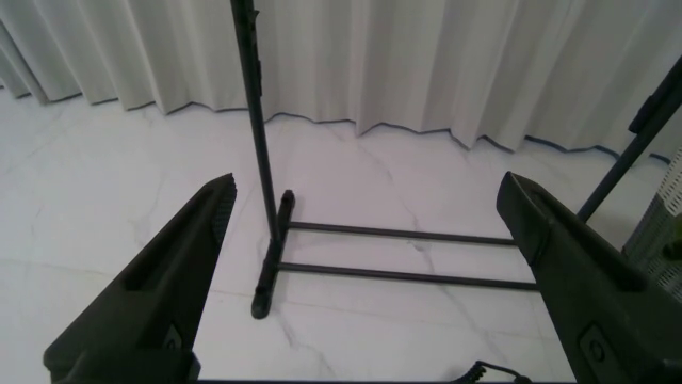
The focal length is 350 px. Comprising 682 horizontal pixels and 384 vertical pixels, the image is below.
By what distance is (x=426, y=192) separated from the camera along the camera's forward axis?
113.5 cm

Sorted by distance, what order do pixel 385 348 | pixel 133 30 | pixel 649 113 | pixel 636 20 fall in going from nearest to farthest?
pixel 649 113 → pixel 385 348 → pixel 636 20 → pixel 133 30

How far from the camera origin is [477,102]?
120.7 centimetres

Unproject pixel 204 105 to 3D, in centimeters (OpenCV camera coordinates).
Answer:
(-57.5, -37.5, 145.9)

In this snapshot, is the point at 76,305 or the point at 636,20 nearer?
the point at 76,305

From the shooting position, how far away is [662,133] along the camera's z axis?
120.3 cm

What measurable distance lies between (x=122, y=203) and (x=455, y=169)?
109.9 cm

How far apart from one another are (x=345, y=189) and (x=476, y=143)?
587 mm

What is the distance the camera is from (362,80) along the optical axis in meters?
1.206

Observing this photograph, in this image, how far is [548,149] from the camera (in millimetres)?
1338

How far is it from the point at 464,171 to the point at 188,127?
1.059 meters

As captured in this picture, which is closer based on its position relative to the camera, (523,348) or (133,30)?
(523,348)

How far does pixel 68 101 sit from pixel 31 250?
2.689ft

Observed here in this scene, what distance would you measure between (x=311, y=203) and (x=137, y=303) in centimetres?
95.2

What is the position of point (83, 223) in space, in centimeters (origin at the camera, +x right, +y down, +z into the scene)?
(-73.4, 8.6, 97.9)

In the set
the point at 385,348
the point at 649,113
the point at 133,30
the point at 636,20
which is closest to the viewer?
the point at 649,113

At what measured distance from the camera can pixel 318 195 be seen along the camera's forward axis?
1.104 meters

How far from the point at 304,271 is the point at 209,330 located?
0.256 metres

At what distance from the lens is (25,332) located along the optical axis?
0.750 meters

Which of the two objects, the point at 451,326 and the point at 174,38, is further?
the point at 174,38

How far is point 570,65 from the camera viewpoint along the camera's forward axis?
1.109 m

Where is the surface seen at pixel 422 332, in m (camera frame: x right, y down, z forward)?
(0.190, 0.318, 0.788)

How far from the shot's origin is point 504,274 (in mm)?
913
